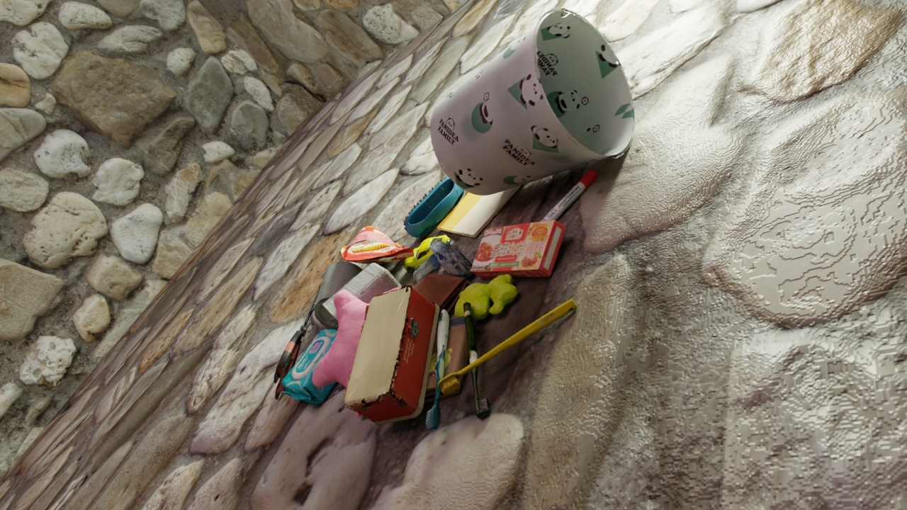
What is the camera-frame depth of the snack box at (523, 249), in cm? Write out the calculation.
Opposite edges: (477, 249), (560, 247)
True span parallel to the image plane ≈ 11.8 cm
Span in the image = √((560 - 477)² + (249 - 247)²) = 83 px
Focal length ≈ 650 px
Distance from the camera = focal length × true span / span in the image = 650 × 11.8 / 83 = 92.4 cm
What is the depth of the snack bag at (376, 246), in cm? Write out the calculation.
Opposite edges: (341, 249), (413, 249)
True span parallel to the image plane ≈ 13.2 cm
Span in the image = 413 - 341 = 72 px
Distance from the camera = focal length × true span / span in the image = 650 × 13.2 / 72 = 119.2 cm
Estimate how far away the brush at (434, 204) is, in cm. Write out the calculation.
Opposite edges: (407, 233), (456, 185)
True span parallel to the image plane ≈ 13.0 cm
Span in the image = √((456 - 407)² + (233 - 185)²) = 69 px
Distance from the camera = focal length × true span / span in the image = 650 × 13.0 / 69 = 122.5 cm
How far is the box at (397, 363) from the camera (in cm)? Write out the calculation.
Opposite edges: (407, 286), (379, 423)
True span parallel to the image plane ≈ 18.1 cm
Span in the image = √((407 - 379)² + (423 - 286)²) = 140 px
Distance from the camera = focal length × true span / span in the image = 650 × 18.1 / 140 = 84.0 cm
